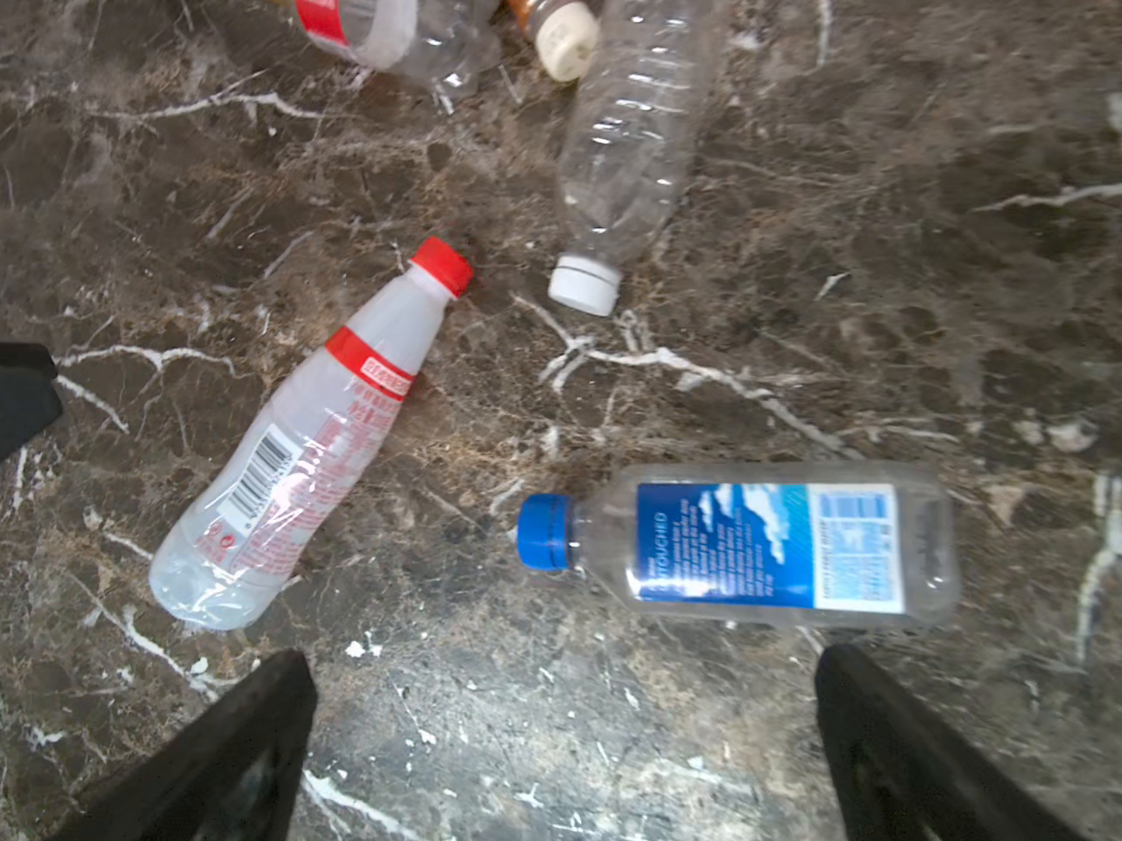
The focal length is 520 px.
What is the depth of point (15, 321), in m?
0.367
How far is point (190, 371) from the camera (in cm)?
32.6
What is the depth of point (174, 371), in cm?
32.9
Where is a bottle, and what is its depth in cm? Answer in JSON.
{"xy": [230, 552], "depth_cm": 23.9}
